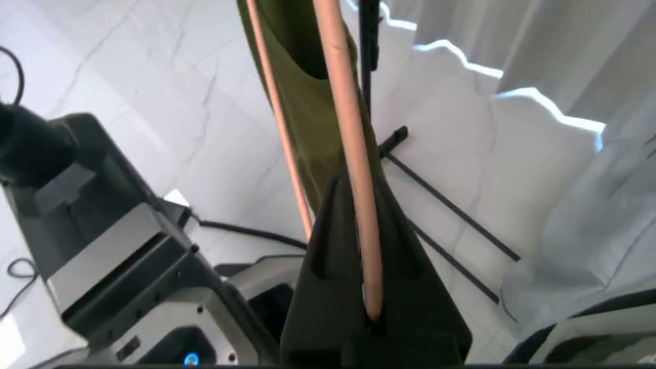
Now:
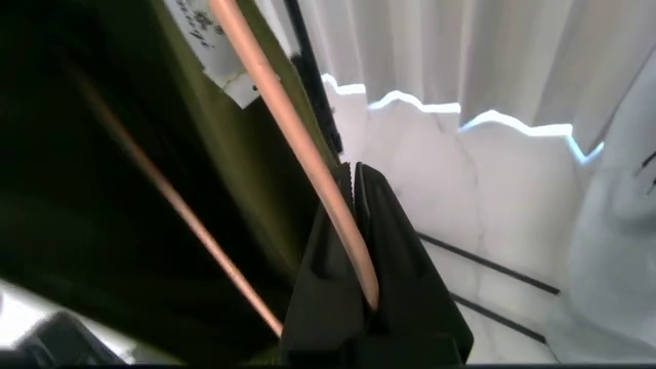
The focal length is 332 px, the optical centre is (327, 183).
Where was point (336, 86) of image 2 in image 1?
[389, 17]
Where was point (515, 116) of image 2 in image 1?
[553, 100]
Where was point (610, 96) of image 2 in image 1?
out of view
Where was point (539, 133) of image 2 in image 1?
[571, 123]
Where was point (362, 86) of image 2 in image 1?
[414, 25]
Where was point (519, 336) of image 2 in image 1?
[477, 291]
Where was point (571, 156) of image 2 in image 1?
[592, 151]
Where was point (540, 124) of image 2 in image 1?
[575, 115]
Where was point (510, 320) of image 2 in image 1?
[475, 276]
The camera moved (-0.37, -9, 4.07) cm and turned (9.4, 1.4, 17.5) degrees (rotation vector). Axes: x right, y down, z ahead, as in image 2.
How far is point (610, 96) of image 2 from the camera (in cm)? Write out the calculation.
In image 1: out of view, so can't triangulate
Estimated depth ≈ 96.9 cm
